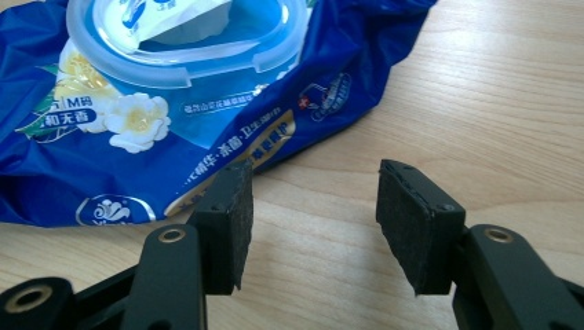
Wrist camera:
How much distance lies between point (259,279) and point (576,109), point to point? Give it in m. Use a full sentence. A string stretched from point (259,279) to point (576,109) would measure 0.16 metres.
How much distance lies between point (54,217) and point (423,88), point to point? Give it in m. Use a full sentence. A string stretched from point (54,217) to point (423,88) would measure 0.17 metres.
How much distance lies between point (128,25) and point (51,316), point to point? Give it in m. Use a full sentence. A string stretched from point (128,25) to point (51,316) would measure 0.11 metres.
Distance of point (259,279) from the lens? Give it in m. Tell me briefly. The depth at point (259,279) is 0.11 metres.
